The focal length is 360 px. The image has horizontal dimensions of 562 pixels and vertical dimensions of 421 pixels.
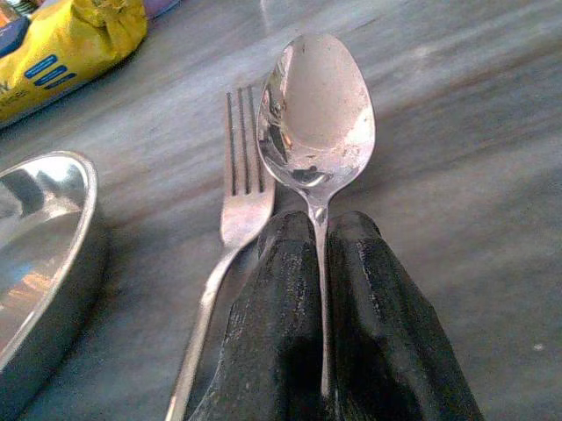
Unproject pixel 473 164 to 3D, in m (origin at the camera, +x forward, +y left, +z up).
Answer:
(0.111, -0.061, 0.013)

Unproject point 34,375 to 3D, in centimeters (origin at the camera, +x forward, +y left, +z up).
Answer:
(11.5, 7.9, -5.6)

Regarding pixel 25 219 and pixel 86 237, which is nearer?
pixel 86 237

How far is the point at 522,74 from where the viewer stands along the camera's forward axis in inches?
4.99

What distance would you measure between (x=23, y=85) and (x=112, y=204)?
0.213 metres

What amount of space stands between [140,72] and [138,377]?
27.4 centimetres

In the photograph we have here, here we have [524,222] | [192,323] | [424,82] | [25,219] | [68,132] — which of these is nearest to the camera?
[524,222]

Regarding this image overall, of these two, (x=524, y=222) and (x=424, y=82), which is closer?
(x=524, y=222)

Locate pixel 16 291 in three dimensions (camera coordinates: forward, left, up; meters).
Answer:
(0.167, 0.124, -0.041)

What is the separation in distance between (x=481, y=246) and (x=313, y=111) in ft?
0.228

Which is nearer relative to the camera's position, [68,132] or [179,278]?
[179,278]

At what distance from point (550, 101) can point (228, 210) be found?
11.6cm

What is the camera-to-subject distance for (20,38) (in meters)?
0.331

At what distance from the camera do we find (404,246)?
103 mm

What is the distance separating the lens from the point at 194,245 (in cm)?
14.0

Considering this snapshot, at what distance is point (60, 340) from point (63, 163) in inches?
3.40

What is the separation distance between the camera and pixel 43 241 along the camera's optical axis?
7.03 inches

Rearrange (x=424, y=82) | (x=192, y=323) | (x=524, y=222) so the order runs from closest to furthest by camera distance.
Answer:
(x=524, y=222) < (x=192, y=323) < (x=424, y=82)

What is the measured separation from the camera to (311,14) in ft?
0.786

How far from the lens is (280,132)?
0.417 ft

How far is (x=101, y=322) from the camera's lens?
134 mm

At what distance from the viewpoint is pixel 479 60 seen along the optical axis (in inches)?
5.52

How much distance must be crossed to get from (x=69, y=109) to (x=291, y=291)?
0.343 meters
